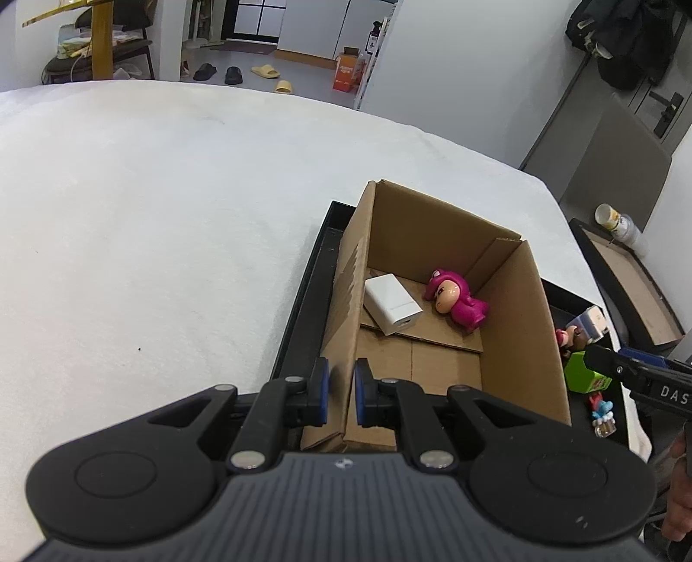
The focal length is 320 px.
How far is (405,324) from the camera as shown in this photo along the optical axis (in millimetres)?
267

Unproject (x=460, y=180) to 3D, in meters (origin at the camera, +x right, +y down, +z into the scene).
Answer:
(0.207, -0.192, 0.521)

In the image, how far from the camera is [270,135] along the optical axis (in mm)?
455

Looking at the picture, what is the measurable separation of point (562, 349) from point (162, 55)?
1966mm

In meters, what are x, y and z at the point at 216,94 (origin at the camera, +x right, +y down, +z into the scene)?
(-0.254, -0.391, 0.525)

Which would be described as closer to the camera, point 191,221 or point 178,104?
point 191,221

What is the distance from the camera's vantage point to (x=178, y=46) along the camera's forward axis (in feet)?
4.08

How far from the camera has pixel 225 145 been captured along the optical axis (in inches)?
16.20

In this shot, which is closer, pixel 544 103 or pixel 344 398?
pixel 344 398

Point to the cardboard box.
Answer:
(510, 302)

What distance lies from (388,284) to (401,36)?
1453 mm

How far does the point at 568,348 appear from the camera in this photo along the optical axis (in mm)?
326

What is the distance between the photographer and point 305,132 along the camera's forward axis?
484 millimetres

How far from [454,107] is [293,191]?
1403 millimetres

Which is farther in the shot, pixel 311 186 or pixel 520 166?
pixel 520 166

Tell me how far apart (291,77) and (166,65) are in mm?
918

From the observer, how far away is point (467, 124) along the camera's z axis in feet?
4.65

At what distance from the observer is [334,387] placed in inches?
5.82
